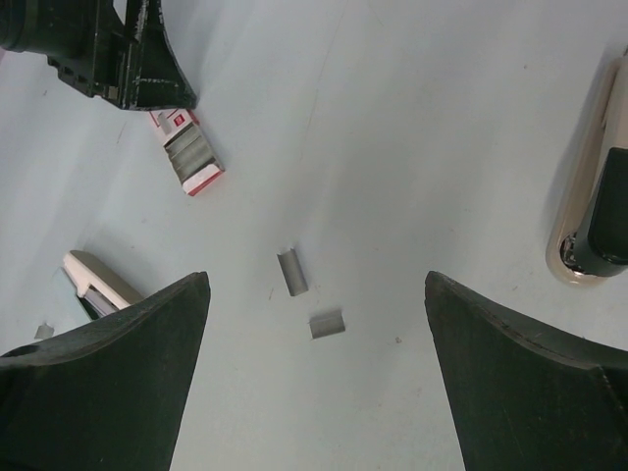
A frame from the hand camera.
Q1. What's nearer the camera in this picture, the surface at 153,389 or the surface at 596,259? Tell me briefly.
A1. The surface at 153,389, I think.

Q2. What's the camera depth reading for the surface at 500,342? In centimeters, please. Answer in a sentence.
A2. I'd say 8.7 cm.

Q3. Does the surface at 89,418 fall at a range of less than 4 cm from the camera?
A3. no

